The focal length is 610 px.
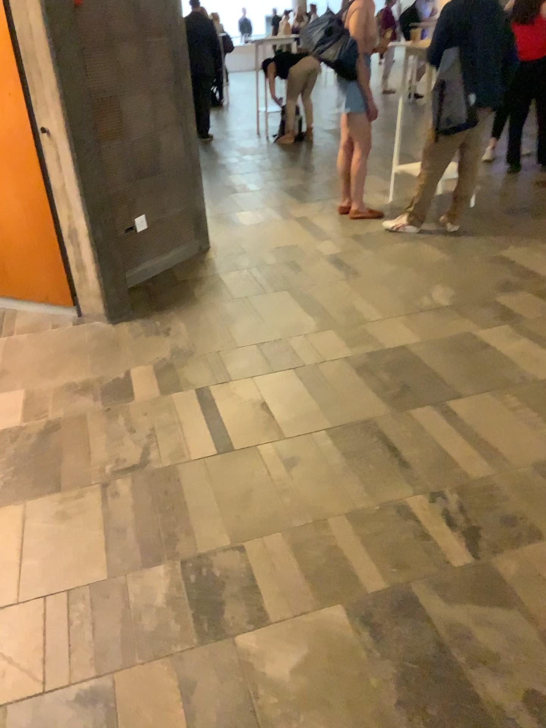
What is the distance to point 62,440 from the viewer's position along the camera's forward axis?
2404mm

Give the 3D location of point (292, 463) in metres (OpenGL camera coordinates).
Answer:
(0.08, -0.39, -2.19)

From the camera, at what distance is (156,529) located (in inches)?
76.2

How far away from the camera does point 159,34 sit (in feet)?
11.9

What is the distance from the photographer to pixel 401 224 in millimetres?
4492

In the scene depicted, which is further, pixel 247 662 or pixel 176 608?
pixel 176 608

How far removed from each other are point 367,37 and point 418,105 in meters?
0.59

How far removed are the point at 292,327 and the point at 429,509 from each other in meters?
1.46

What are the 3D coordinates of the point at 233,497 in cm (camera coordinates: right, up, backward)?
(-13, -48, -205)

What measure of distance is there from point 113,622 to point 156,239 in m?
2.80

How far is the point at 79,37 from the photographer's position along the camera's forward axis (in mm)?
3160

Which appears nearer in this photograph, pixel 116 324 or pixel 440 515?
pixel 440 515

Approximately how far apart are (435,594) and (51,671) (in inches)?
40.1

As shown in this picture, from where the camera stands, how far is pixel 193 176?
411 cm

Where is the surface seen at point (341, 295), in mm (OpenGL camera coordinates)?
(401, 348, -3496)

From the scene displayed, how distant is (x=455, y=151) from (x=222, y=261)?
1756 millimetres

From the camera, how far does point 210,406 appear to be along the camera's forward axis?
100 inches

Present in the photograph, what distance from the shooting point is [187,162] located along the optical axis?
4035 mm

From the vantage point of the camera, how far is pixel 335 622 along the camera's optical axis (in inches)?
62.8

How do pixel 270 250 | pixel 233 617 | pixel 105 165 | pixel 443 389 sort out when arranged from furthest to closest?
pixel 270 250, pixel 105 165, pixel 443 389, pixel 233 617

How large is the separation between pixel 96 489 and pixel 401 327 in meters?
1.73

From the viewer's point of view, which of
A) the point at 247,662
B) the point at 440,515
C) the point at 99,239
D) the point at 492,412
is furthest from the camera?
the point at 99,239

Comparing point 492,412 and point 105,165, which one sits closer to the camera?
point 492,412
